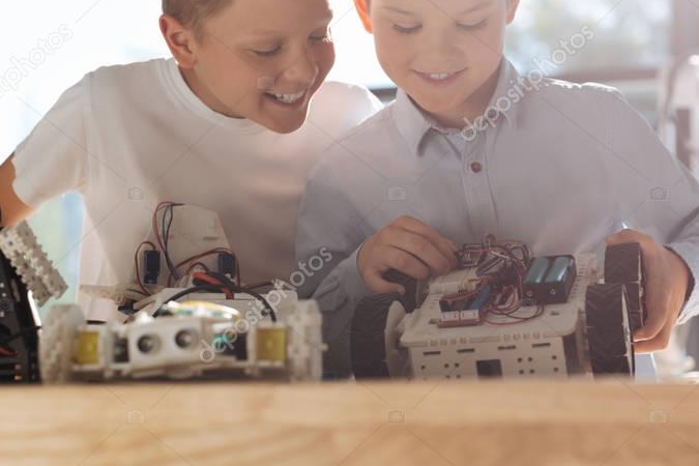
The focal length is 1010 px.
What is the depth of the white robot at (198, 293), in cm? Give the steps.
Edges: (41, 321), (321, 319)
Actual size ~ 23.1 cm
Apparent size = sqrt((321 - 41)**2 + (321 - 319)**2) = 280 px
Distance from the camera = focal length * actual size / apparent size = 1010 * 23.1 / 280 = 83.3 cm
